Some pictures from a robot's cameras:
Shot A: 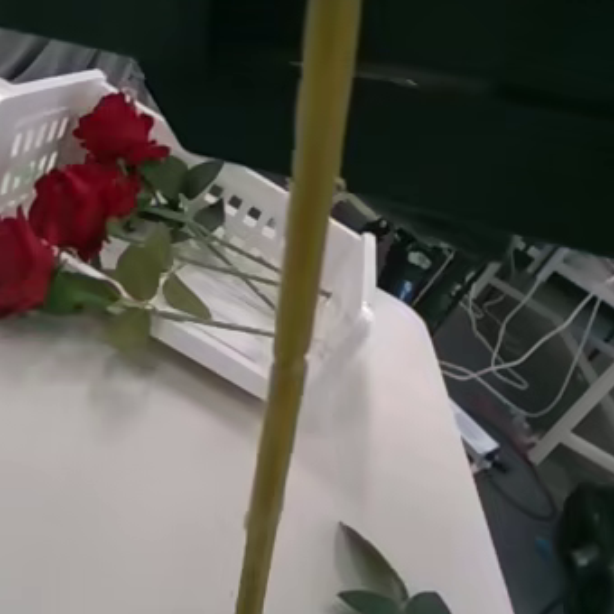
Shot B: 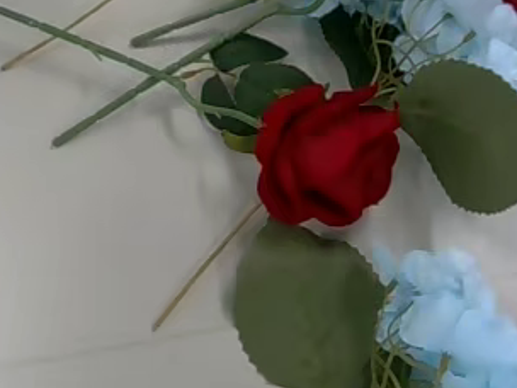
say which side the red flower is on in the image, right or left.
Right
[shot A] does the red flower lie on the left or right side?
Left
